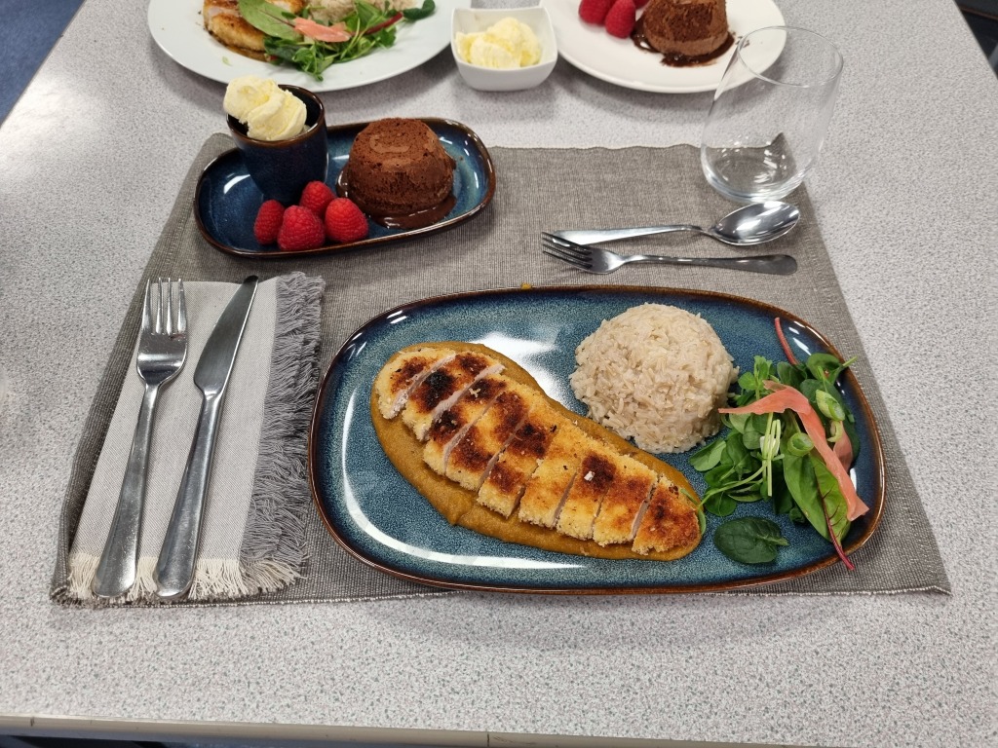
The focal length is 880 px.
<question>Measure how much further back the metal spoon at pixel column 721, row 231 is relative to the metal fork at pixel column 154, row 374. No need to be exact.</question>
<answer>9 centimetres</answer>
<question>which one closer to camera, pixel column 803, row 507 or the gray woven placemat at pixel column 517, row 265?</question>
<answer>Pixel column 803, row 507</answer>
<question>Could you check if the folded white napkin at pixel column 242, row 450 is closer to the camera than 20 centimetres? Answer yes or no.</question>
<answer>No</answer>
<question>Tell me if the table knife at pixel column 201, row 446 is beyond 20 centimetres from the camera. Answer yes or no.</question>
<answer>Yes</answer>
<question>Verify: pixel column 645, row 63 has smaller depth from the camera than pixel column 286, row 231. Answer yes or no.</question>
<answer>No</answer>
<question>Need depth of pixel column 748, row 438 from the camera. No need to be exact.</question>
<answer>49 centimetres</answer>
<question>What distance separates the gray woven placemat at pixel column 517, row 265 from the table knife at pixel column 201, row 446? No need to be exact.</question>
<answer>24 centimetres</answer>
